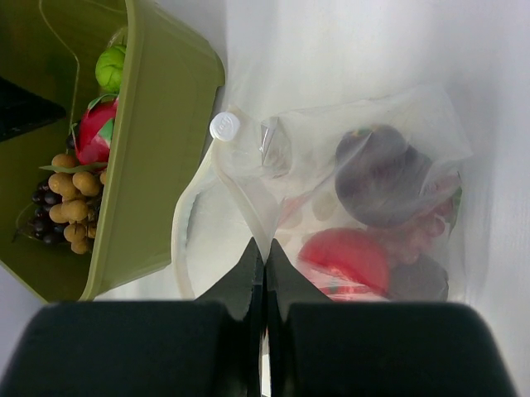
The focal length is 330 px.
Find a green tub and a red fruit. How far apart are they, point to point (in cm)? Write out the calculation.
Green tub: at (54, 40), depth ≈ 46.2 cm
Red fruit: at (349, 254), depth ≈ 26.9 cm
Gap across the image ≈ 46.6 cm
Depth gap = 46.2 - 26.9 = 19.3 cm
Distance = √(gap across the image² + depth gap²) = √(46.6² + 19.3²) = 50.4 cm
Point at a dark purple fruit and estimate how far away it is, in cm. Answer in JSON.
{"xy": [52, 239], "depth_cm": 46.6}
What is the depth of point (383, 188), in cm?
30.5
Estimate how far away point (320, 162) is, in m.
0.328
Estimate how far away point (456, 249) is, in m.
0.309
